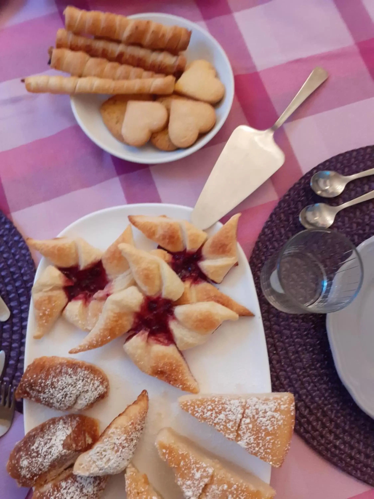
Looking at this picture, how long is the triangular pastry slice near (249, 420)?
Best guess, 11.1 cm.

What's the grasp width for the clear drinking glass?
Approximately 8.5 cm.

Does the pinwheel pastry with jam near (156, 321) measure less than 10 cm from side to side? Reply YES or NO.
NO

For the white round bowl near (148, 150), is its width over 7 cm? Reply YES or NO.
YES

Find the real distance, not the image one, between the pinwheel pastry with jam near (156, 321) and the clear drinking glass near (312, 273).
approx 16.9 cm

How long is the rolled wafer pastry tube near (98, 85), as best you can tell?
14.9 cm.

